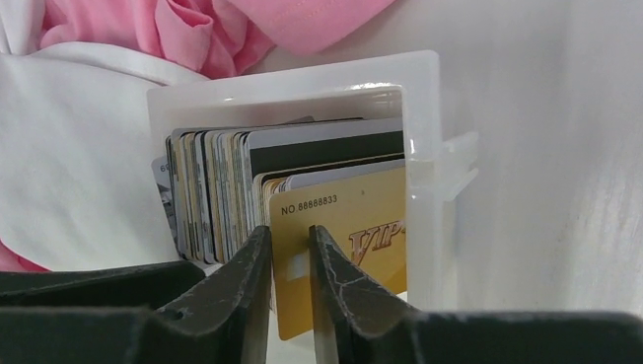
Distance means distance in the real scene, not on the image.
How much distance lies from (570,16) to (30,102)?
0.870 ft

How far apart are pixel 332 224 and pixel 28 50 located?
25.7 centimetres

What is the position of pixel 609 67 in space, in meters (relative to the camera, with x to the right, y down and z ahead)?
(0.110, -0.044, 0.169)

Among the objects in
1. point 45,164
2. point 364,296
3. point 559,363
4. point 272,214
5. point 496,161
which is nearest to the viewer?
point 559,363

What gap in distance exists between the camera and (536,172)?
0.611ft

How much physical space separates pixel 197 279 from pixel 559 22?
179mm

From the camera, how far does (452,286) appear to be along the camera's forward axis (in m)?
0.21

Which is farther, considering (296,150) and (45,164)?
(45,164)

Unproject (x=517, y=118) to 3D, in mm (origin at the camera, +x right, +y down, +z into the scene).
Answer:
(83, -27, 186)

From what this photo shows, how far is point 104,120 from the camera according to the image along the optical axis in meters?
0.23

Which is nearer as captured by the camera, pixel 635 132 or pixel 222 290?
pixel 222 290

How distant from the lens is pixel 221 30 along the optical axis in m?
0.22

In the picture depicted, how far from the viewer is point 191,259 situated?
0.583 feet

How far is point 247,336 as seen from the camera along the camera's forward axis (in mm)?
72

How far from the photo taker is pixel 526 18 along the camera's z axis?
178mm

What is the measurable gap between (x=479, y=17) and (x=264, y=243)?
137 mm

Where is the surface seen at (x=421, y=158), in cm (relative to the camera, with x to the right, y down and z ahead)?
(3.2, -0.8, 13.9)

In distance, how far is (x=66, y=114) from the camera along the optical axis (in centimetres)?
22.5

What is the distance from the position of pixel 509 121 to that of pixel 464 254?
0.211 feet

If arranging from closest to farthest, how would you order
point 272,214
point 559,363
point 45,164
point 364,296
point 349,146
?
point 559,363 → point 364,296 → point 272,214 → point 349,146 → point 45,164

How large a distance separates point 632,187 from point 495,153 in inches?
2.00

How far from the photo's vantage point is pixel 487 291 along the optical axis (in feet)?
0.67
